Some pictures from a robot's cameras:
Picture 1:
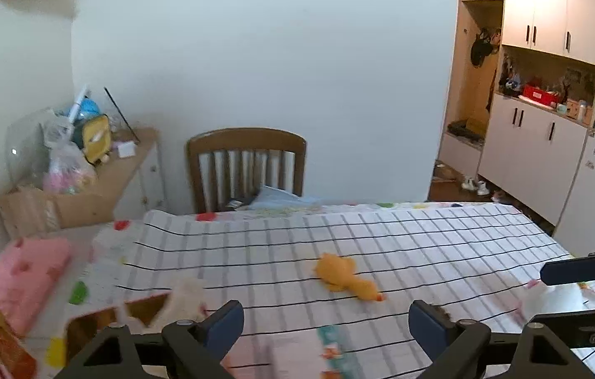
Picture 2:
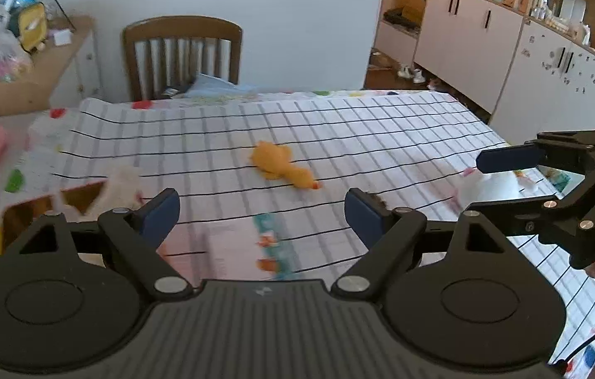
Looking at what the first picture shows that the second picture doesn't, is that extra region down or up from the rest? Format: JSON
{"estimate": "up"}

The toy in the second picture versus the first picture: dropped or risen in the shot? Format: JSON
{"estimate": "risen"}

